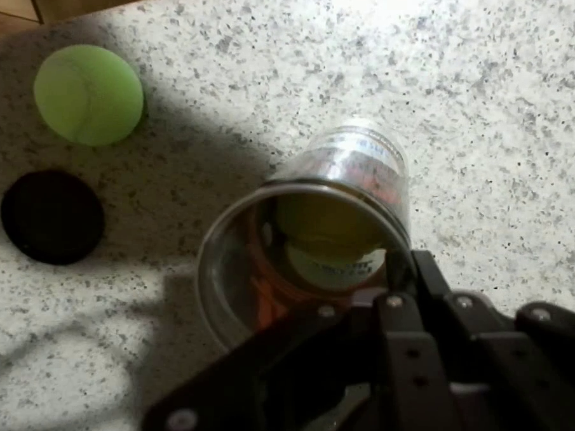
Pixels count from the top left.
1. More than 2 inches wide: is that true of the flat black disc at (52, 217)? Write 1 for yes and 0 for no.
1
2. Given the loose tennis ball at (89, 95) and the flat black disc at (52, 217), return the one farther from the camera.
The flat black disc.
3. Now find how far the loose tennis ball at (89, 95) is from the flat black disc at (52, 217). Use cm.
12.6 centimetres.
